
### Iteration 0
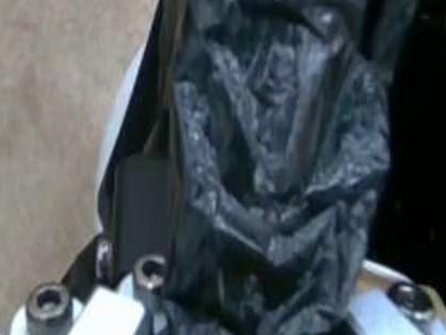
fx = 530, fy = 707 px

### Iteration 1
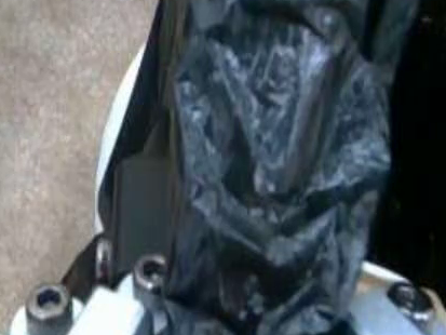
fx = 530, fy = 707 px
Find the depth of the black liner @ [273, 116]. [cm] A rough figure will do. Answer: 9 cm
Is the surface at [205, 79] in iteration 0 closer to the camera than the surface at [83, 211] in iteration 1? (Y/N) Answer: Y
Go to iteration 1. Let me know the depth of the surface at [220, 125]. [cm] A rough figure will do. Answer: 9 cm
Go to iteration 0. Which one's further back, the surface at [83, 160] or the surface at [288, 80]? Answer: The surface at [83, 160]
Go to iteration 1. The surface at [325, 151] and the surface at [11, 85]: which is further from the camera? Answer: The surface at [11, 85]
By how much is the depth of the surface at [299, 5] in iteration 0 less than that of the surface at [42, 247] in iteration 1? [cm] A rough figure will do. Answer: 48 cm
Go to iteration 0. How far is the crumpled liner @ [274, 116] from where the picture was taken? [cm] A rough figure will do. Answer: 9 cm
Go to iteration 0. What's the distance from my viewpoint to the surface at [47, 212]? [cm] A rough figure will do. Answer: 55 cm
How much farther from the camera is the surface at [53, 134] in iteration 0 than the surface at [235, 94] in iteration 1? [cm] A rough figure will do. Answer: 49 cm
